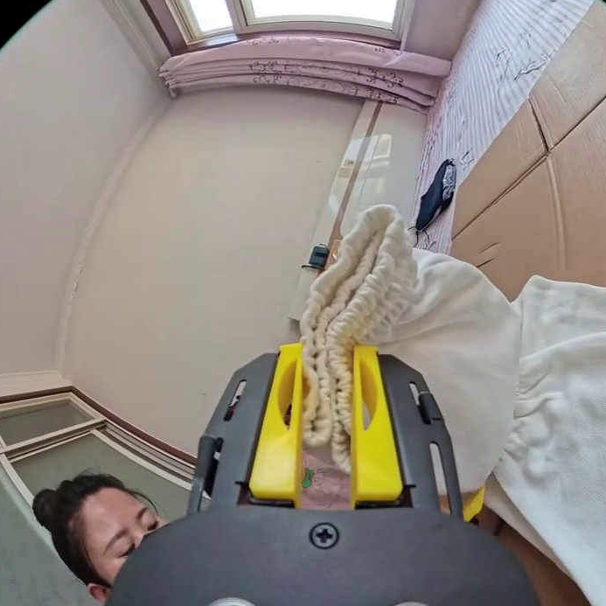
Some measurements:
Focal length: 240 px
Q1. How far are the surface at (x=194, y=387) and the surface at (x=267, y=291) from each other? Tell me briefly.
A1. Best guess: 1.36 m.

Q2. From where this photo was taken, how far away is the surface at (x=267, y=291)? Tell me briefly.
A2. 2.48 m or so.

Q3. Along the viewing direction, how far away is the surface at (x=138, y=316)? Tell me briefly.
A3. Estimated at 2.75 m.

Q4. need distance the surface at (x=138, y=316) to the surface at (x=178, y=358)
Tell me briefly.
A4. I'd say 0.83 m.

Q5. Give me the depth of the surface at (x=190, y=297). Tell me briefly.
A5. Approximately 2.63 m.

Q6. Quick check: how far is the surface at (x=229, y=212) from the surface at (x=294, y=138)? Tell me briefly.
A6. Roughly 1.21 m in a straight line.

